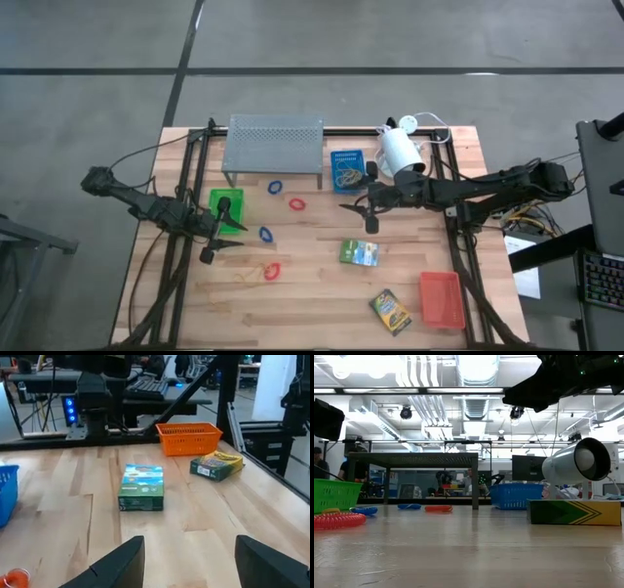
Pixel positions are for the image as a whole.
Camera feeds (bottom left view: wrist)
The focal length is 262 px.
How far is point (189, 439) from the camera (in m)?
0.639
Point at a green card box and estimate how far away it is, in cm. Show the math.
Position in the image: (142, 486)
Endpoints: (120, 487), (163, 487)
Span in pixels = 163 - 120 = 43 px
Actual span ≈ 7.2 cm
Depth = focal length · actual span / span in pixels = 262 · 7.2 / 43 = 43.9 cm
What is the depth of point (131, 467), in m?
0.509
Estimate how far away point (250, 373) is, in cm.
449.6
